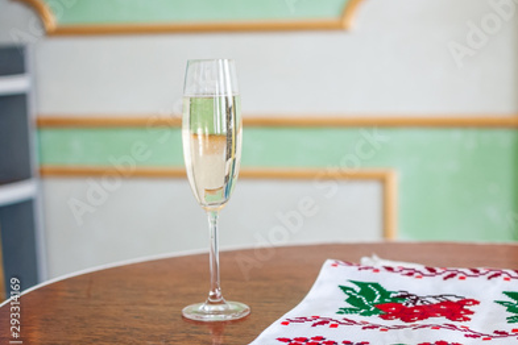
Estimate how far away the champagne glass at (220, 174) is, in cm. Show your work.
Edge pixels: (215, 58), (213, 322)
Actual span: about 25.8 cm
Apparent span = sqrt((215 - 213)^2 + (322 - 58)^2) = 264 px
Focal length: about 850 px
Depth = focal length * actual span / apparent span = 850 * 25.8 / 264 = 83.1 cm
